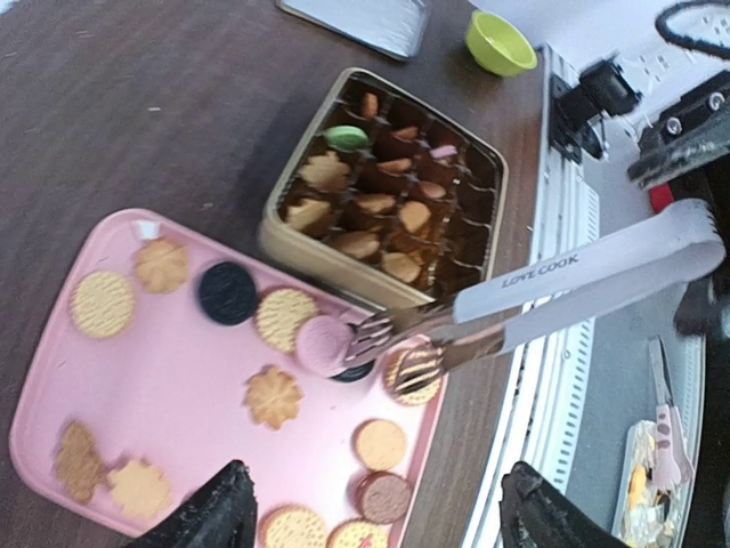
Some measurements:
[request] Point (217,211) is less than 60cm from camera, true?
[reply] Yep.
[request] Point (361,168) is how far from the camera?
[reply] In camera coordinates, point (361,168) has a depth of 29.8cm.
[request] What's the camera's distance to point (460,515)?
[reply] The estimated depth of point (460,515) from the camera is 30.5cm.
[request] How much distance separates the camera from point (98,372)?
[reply] From the lens, point (98,372) is about 21.8cm away.
[request] Taking 30cm as the threshold, is point (213,339) beyond it from the camera?
[reply] Nope.
